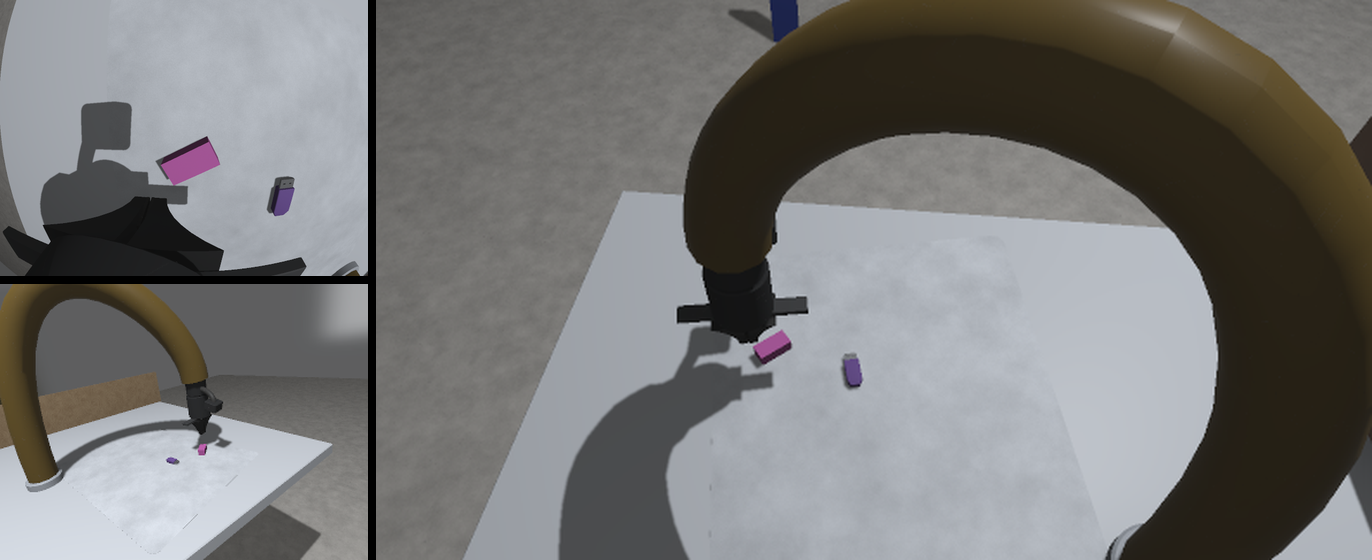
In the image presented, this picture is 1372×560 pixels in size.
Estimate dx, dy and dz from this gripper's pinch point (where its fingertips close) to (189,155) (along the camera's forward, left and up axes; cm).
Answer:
(2.5, -2.3, 2.7)

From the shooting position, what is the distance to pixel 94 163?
0.15 meters

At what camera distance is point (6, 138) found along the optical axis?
153 millimetres

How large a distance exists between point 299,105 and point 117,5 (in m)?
0.17

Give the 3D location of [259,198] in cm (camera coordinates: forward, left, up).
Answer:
(15.1, -6.9, -5.6)

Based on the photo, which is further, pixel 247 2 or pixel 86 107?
pixel 86 107

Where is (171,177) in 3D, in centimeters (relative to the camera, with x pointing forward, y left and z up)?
(13.2, 0.9, -3.0)

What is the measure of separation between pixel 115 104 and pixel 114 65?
0.03 metres

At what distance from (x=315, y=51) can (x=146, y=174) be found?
181 mm

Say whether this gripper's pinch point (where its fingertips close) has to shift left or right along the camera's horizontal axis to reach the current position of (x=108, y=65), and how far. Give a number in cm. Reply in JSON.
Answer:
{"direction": "left", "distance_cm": 4.1}

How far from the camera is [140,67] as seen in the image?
126 millimetres

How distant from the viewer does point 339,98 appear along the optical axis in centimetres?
12.0

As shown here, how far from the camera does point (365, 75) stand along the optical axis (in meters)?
0.11

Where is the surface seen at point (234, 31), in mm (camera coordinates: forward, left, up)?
(115, -38, 79)

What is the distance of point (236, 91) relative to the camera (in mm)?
127

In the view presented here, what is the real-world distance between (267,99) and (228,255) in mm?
173

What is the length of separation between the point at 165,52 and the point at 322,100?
13.8 centimetres

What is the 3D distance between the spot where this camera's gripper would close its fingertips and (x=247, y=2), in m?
0.16

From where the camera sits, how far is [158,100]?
0.13 metres

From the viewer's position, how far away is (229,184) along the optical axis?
0.15m

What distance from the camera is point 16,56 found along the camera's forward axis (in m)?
0.12

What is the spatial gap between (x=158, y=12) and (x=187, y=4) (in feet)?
0.08
